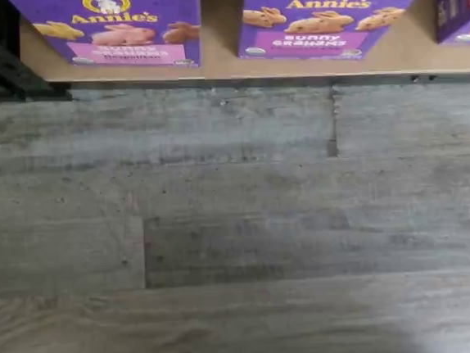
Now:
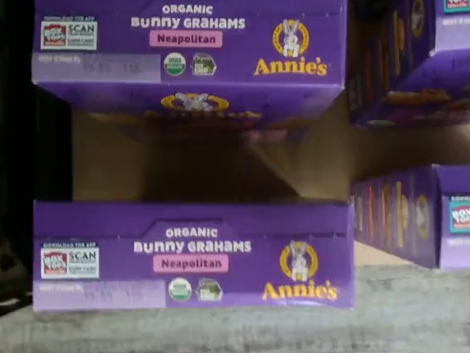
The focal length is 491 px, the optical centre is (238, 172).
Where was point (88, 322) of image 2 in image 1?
[33, 143]
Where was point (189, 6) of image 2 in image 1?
out of view
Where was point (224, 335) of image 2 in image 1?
[145, 152]
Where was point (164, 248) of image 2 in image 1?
out of view
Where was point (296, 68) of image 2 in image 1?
out of view
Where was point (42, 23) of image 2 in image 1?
out of view
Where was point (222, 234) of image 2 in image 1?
out of view
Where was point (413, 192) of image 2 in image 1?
out of view
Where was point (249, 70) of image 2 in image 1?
out of view
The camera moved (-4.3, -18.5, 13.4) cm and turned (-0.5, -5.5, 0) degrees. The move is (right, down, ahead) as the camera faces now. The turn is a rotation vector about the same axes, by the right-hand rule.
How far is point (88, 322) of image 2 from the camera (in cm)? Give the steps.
Same point in image 1: (33, 143)
Lens distortion: small
Without the rotation = (33, 143) rotated by (0.5, 5.5, 0) degrees = (86, 140)
Parallax in y = 140 − 322 = -182 px
Pixels from centre = 140 − 172 = -32 px
Depth = (focal length × move down − pixels from centre × move ahead) ÷ parallax = (491 × (-18.5) − (-32) × 13.4) ÷ (-182) = (-9083.5 − (-428.8)) ÷ (-182) = -8654.7 ÷ (-182) = 47.6 cm
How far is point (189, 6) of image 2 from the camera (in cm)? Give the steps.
Same point in image 1: out of view, so can't triangulate
Depth by eye ≈ 21.8 cm
